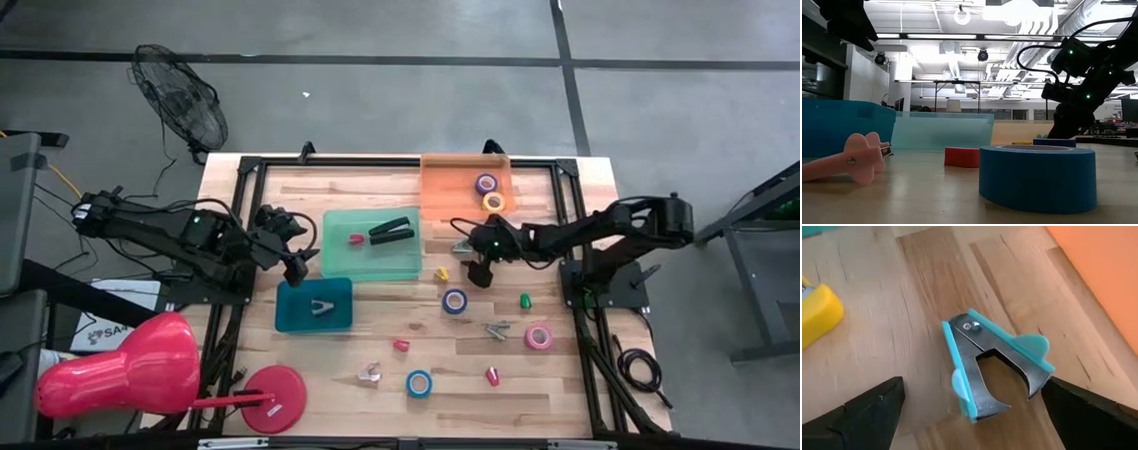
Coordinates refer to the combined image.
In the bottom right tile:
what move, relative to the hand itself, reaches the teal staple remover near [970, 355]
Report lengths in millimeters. That's 4 mm to the left, 18 mm up and 5 mm back.
